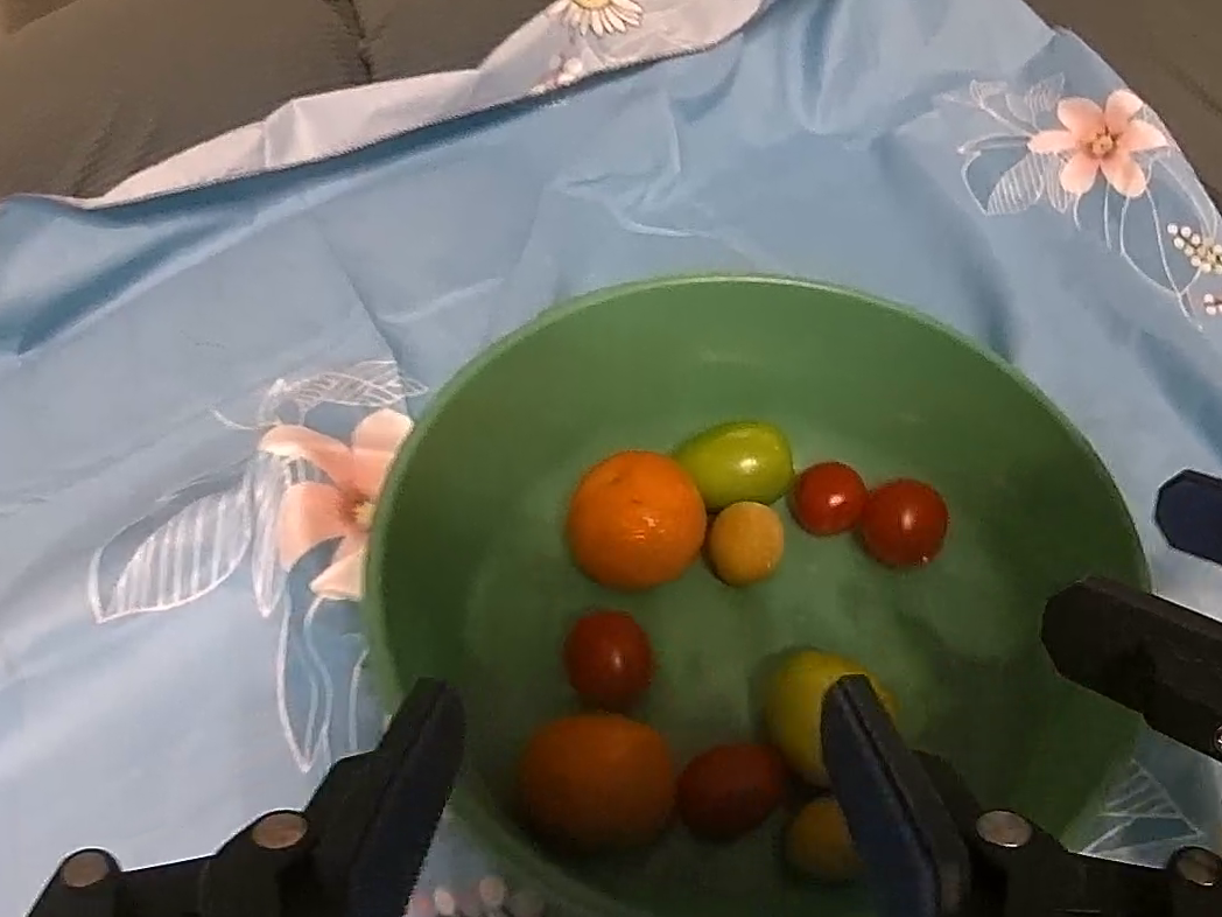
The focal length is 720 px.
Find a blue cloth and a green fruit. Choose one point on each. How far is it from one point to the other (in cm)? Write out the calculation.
Blue cloth: pixel (71, 463), depth ≈ 27.0 cm
Green fruit: pixel (738, 460), depth ≈ 24.8 cm
Offset across the image ≈ 31.7 cm
Depth offset = 27.0 - 24.8 = 2.2 cm
Total distance = √(offset across the image² + depth offset²) = √(31.7² + 2.2²) = 31.8 cm
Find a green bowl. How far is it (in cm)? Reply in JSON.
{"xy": [946, 358], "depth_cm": 22.2}
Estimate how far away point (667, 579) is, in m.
0.232
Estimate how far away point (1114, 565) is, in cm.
17.0
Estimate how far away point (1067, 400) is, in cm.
31.9
